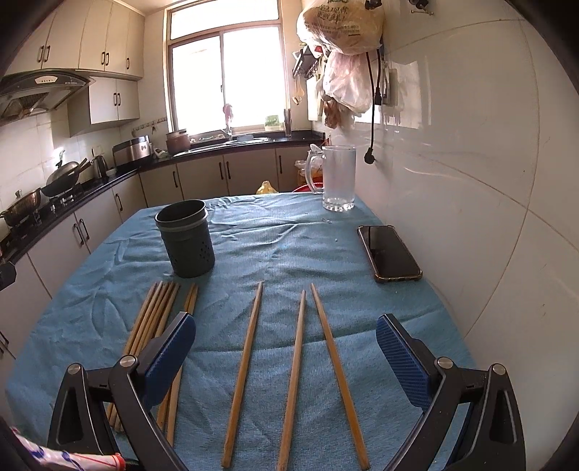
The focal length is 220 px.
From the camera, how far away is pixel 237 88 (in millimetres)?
1646

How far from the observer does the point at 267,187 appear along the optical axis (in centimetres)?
94.2

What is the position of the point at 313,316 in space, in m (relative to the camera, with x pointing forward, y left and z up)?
(0.259, -0.033, -0.079)

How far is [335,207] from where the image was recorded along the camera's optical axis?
52.3 centimetres

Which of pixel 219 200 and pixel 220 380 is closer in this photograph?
pixel 220 380

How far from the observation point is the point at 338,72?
22.02 inches

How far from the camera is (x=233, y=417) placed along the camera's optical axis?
0.153 meters

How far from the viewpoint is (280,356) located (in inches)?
8.37

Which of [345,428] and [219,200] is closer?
[345,428]

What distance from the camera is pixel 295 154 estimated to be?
4.698 feet

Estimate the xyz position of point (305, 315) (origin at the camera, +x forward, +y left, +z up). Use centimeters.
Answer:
(26.1, -2.4, -7.8)

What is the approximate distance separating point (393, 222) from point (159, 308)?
24.91 inches

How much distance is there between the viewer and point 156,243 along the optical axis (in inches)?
16.96

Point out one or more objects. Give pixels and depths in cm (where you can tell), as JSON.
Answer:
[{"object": "glass mug", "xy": [335, 178]}, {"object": "phone", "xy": [389, 254], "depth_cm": 34.1}, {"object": "dark holder", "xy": [188, 239], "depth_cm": 29.7}]

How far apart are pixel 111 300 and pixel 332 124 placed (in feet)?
3.760

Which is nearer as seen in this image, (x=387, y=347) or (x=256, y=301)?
(x=387, y=347)

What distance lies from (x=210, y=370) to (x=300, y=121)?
1.985 metres

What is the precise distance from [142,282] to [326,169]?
45.5cm
